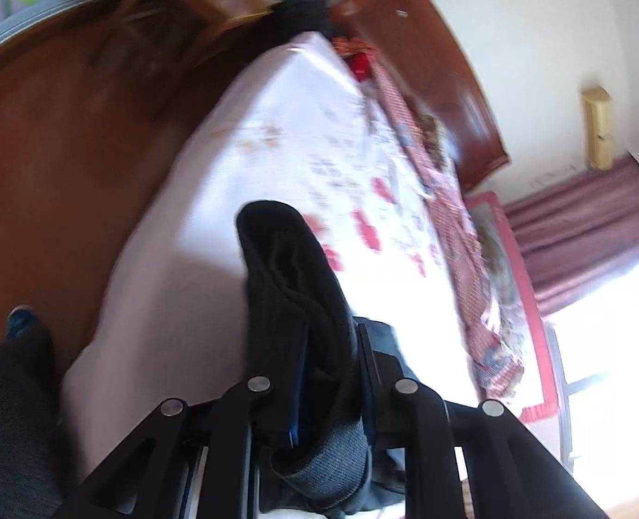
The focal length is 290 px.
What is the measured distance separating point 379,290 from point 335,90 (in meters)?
0.617

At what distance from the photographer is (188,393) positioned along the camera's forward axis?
17.3 cm

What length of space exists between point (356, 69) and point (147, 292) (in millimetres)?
1275

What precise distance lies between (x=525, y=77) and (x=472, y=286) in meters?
1.677

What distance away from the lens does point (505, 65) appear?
128.6 centimetres

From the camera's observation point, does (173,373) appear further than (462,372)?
No

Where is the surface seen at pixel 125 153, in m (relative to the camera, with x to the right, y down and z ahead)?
(-0.607, -0.331, 0.694)

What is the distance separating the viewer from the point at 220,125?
1.013 ft

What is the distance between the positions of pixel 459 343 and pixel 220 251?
858 mm

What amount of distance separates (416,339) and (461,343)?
452 mm

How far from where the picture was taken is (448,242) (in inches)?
43.15

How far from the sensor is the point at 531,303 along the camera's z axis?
1.383 meters

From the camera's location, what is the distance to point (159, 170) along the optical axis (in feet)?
2.588

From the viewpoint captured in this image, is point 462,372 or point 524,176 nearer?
point 462,372

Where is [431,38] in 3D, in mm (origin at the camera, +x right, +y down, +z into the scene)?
(659, -1342, 1237)

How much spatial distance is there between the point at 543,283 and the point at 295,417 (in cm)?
250.5

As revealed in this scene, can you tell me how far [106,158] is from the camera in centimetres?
63.6

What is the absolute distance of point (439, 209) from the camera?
1.136 m

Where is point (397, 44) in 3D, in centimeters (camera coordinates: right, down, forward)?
(45.0, -127.8, 128.8)

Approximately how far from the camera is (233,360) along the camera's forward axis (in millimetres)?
216

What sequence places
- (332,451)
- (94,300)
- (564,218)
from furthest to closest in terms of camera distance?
(564,218)
(94,300)
(332,451)

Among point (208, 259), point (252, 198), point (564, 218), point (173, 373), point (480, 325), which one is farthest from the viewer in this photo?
point (564, 218)

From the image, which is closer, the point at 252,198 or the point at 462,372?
the point at 252,198
